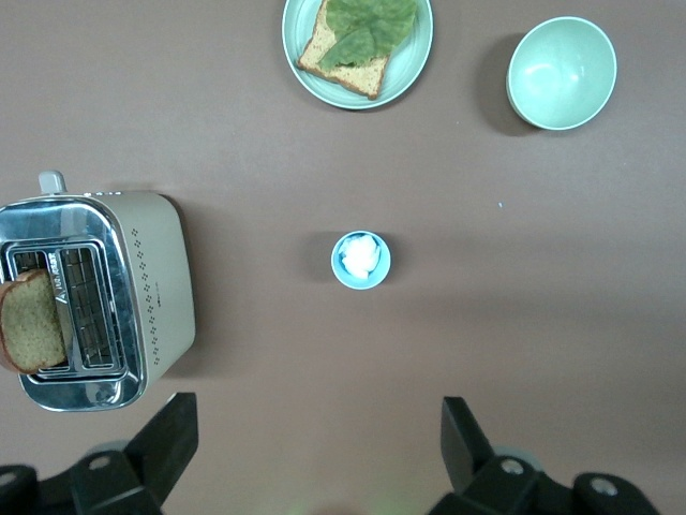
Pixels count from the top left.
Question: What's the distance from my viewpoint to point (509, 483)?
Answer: 10.0 cm

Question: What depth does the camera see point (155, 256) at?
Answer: 51.6 cm

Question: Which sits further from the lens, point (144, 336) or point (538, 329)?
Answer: Point (538, 329)

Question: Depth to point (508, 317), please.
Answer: 63.3 cm

